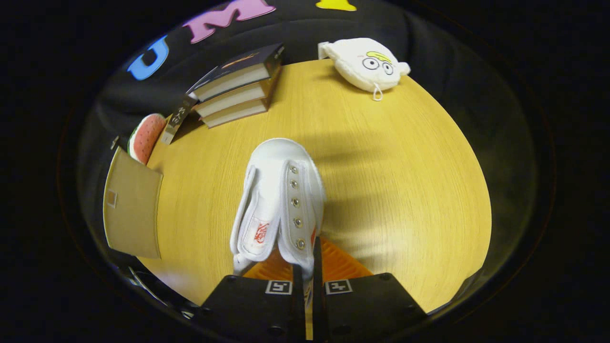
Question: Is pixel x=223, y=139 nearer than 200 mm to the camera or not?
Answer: no

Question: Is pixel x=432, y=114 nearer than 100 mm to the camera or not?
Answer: no

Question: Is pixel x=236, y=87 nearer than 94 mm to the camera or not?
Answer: no

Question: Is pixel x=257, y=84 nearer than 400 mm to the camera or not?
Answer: yes

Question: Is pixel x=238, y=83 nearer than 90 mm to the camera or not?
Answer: no

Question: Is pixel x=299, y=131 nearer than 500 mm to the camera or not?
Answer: yes

